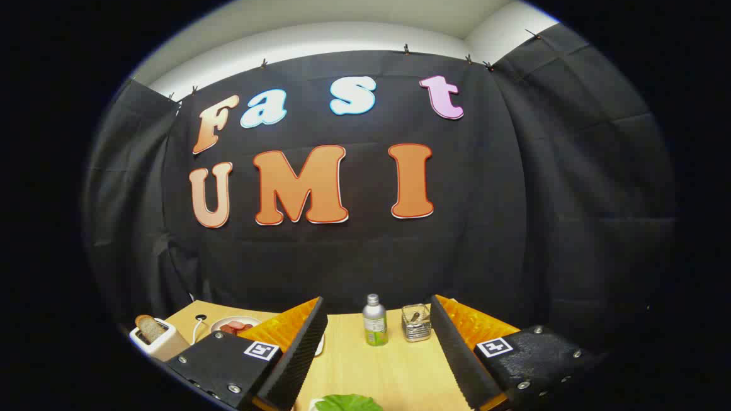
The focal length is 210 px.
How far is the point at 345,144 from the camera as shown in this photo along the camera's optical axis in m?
0.751

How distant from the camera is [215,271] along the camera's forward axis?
76.8 centimetres

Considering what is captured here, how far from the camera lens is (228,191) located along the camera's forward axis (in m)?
0.748

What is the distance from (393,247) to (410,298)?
266 millimetres

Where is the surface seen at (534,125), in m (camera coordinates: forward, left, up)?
(0.662, -0.789, 0.458)

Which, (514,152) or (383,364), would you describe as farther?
(514,152)

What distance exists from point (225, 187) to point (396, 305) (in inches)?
36.48

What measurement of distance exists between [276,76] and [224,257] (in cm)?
102.3

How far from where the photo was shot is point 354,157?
2.462ft

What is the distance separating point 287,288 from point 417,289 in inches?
21.10

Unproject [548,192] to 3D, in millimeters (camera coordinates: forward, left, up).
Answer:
(616, -770, 79)

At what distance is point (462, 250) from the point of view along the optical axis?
2.528 feet

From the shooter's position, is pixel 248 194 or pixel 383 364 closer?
pixel 383 364

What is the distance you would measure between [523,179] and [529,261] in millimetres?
439

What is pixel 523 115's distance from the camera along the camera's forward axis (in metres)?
0.703

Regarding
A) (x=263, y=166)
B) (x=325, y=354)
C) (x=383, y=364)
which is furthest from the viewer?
(x=263, y=166)

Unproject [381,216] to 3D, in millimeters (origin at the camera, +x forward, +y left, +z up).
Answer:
(752, -57, -47)

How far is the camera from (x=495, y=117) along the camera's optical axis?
2.499 ft

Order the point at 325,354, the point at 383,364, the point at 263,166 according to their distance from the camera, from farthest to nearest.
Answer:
the point at 263,166, the point at 325,354, the point at 383,364

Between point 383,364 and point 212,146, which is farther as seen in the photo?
point 212,146

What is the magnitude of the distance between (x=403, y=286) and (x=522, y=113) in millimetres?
1107

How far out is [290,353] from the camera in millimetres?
66

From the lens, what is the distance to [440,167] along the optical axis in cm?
76.1
